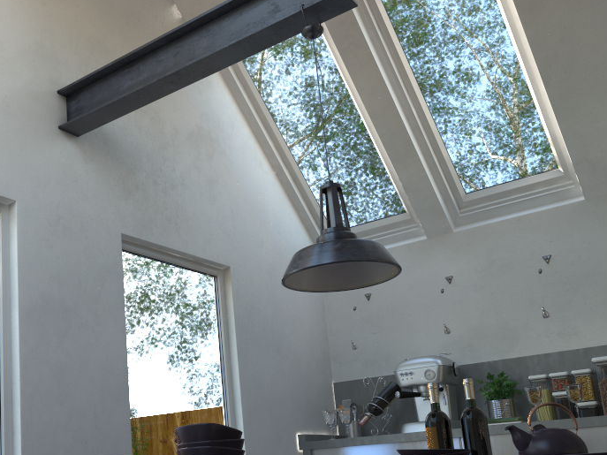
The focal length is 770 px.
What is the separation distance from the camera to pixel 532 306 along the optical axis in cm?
503

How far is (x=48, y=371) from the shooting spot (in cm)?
330

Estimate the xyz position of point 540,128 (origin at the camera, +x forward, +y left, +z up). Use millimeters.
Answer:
(5049, -1396, 574)

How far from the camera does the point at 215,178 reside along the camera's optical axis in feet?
16.1

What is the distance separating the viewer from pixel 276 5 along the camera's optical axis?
3.29m

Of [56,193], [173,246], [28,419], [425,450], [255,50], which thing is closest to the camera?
[425,450]

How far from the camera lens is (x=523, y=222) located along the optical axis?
17.0 feet

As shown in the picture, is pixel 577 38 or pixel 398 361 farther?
pixel 398 361

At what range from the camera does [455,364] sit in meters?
4.93

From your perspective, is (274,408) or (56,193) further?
(274,408)

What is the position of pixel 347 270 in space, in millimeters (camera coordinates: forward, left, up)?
(3044, -164, -169)

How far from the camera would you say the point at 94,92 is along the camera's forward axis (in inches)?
149

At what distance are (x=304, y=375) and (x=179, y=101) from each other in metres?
1.98

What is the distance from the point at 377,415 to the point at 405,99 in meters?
1.99

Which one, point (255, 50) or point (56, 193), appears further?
point (56, 193)

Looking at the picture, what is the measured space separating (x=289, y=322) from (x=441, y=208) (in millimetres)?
1239

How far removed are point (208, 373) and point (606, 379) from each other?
87.4 inches

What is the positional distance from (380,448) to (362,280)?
203 centimetres

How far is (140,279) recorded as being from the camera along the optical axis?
4.14 metres

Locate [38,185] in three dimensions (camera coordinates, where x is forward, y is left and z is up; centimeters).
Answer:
(356, 124, 21)

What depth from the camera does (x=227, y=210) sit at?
16.2ft

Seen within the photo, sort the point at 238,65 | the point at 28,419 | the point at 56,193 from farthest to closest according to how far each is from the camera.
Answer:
the point at 238,65
the point at 56,193
the point at 28,419

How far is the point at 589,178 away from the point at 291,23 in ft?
8.18
